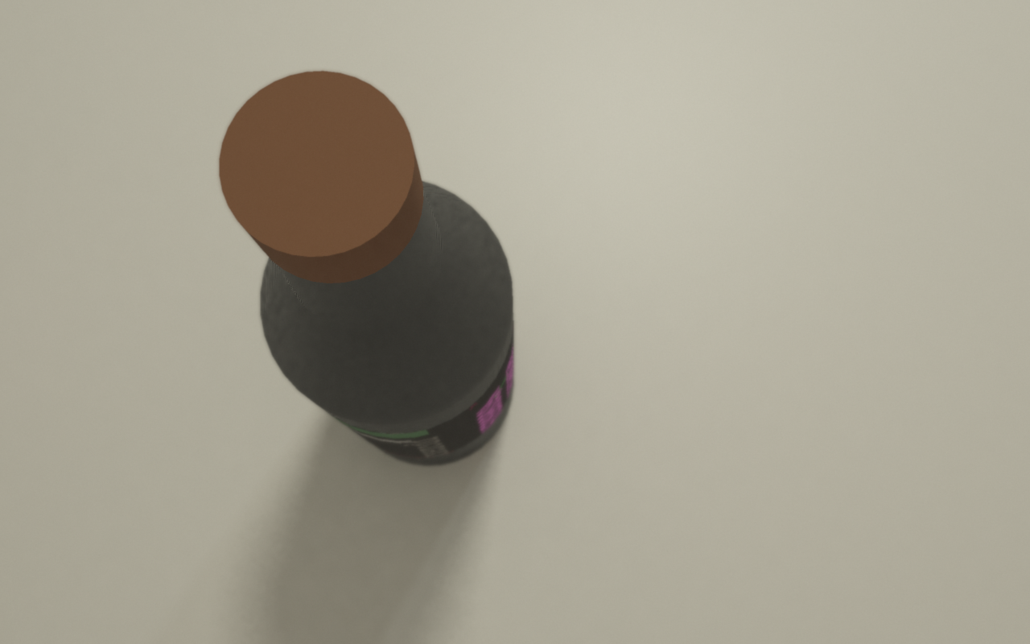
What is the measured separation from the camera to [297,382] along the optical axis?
0.824ft

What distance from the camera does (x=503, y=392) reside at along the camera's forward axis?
323 millimetres

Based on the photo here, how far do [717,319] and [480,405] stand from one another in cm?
13.9

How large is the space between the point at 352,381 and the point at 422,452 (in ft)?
0.321

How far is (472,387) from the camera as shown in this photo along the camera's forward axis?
0.254 metres

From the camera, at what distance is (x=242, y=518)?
385 millimetres

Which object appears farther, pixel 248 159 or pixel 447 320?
pixel 447 320

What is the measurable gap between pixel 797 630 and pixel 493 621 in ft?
0.342

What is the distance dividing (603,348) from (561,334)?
0.052 feet

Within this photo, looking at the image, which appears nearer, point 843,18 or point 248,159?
point 248,159

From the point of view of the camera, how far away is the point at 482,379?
25.6 centimetres

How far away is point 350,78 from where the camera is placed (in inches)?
6.71

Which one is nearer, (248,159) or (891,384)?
(248,159)

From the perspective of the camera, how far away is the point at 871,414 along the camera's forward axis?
392mm

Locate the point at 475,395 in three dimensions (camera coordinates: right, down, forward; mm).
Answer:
(-10, 18, 269)

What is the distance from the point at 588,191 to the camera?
408mm

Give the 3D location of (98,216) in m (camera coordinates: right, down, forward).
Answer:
(-0.154, -0.039, 0.407)

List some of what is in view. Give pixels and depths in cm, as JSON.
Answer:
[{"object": "bottle", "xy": [371, 270], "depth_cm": 17.9}]
